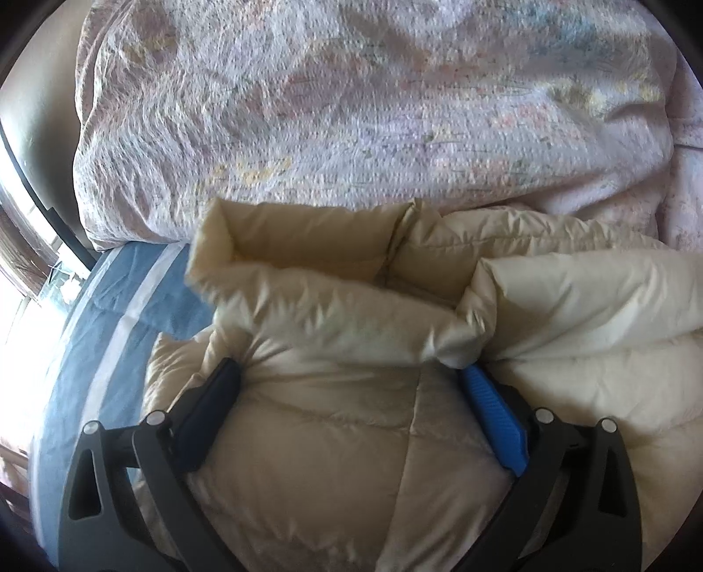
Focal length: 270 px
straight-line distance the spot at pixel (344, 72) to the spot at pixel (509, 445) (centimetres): 17
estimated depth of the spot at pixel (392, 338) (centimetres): 8
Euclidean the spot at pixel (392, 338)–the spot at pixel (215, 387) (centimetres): 6
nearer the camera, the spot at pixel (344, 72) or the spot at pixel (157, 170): spot at pixel (344, 72)
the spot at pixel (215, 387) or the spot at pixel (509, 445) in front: spot at pixel (509, 445)
